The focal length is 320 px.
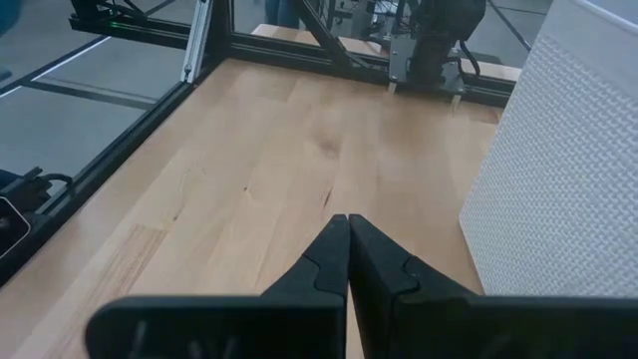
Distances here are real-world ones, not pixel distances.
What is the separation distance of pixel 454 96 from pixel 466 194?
0.22 meters

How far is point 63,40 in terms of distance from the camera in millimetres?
2458

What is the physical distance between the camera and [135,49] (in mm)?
2467

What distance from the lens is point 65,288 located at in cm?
25.1

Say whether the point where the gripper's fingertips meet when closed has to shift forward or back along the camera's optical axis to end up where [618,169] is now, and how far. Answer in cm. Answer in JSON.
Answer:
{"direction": "forward", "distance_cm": 5.7}

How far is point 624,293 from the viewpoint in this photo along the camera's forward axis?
0.526 ft

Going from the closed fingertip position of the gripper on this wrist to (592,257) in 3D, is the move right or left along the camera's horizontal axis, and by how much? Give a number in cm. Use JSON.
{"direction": "right", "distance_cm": 14.5}

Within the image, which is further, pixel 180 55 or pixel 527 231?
pixel 180 55

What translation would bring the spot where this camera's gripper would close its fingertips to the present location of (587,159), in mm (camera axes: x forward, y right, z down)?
(78, 148, -30)

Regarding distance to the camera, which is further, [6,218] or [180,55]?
[180,55]

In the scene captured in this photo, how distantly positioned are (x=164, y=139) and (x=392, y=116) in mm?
317

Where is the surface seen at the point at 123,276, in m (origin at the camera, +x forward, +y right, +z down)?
(0.264, -0.161, 0.081)

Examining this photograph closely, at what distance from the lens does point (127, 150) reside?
371 millimetres

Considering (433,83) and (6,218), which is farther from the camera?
(433,83)

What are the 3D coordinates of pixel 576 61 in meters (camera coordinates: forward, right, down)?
(0.197, 0.161, -0.073)

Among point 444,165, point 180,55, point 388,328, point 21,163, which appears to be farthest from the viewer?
point 21,163

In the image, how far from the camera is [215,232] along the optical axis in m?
0.30

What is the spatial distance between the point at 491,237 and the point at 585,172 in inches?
4.53

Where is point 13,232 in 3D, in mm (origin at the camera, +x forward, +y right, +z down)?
(254, -243, 43)

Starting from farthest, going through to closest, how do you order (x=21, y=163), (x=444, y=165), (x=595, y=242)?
(x=21, y=163) > (x=444, y=165) > (x=595, y=242)

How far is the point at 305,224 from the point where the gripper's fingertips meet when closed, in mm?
216

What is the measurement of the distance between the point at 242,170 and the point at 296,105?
15.8 centimetres

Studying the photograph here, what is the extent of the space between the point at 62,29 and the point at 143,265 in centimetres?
329.4

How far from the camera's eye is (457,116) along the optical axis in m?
0.50

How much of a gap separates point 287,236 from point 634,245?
0.24m

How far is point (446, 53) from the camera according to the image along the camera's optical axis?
0.51 m

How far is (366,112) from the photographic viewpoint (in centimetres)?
48.5
